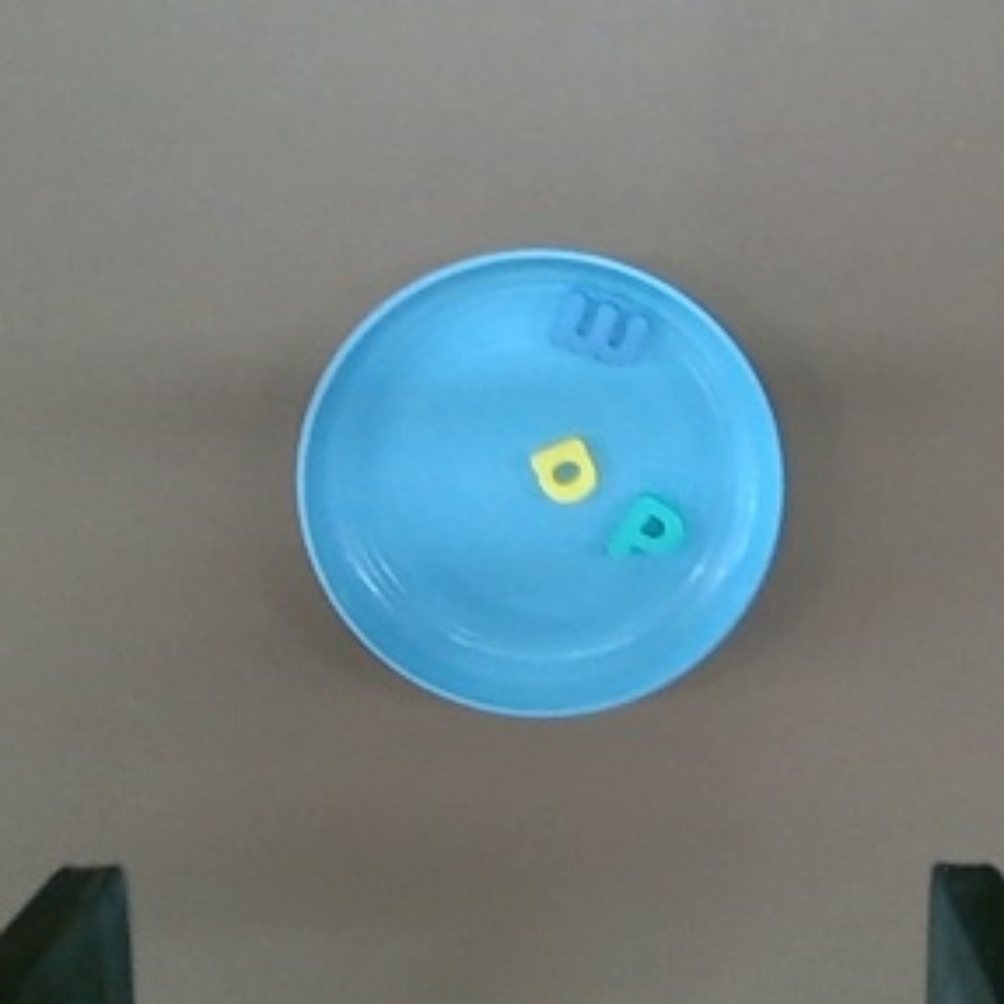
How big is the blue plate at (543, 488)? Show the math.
Real size ≈ 19.8 cm
Opposite edges: (299, 484), (781, 484)
Size in the image = 781 − 299 = 482 px
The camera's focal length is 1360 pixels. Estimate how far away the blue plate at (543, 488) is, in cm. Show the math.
Depth = focal length × real size ÷ size in the image = 1360 × 19.8 ÷ 482 = 55.9 cm
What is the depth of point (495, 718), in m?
0.60
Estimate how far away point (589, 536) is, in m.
0.58
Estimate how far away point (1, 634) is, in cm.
58.1
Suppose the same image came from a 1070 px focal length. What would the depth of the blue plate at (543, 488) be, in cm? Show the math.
Depth = focal length × real size ÷ size in the image = 1070 × 19.8 ÷ 482 = 44.0 cm
